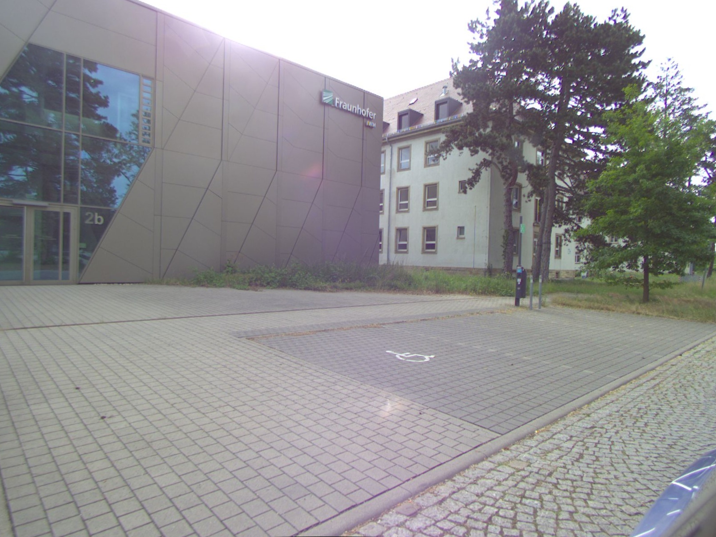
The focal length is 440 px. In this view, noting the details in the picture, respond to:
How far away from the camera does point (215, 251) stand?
17873mm

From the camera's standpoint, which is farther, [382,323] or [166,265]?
[166,265]

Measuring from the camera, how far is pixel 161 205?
16283mm

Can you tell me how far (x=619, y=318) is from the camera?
13.6 metres

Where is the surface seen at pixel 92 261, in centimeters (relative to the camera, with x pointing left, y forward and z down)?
(910, 1468, -23)

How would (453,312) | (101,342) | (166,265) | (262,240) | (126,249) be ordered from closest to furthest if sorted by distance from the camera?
(101,342) < (453,312) < (126,249) < (166,265) < (262,240)

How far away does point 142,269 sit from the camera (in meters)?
15.8

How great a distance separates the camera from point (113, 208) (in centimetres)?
1507

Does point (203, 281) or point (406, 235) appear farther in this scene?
point (406, 235)

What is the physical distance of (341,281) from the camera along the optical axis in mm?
18482

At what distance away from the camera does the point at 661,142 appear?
1884 centimetres

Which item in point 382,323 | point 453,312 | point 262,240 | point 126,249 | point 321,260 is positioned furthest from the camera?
point 321,260

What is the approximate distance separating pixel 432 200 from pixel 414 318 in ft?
95.7

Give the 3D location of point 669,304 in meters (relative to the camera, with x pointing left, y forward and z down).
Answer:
(-10.23, 15.38, 1.15)

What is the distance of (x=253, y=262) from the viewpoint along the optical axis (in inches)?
755

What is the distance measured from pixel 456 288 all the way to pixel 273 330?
41.9ft

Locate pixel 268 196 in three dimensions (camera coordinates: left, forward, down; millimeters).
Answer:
(4004, 19547, -3108)

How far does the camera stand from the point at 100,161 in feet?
118

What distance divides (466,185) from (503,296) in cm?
1460

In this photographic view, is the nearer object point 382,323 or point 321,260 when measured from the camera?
point 382,323

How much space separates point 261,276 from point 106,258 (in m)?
5.55

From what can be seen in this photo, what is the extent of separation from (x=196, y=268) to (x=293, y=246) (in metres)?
5.05

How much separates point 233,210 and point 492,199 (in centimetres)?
2128
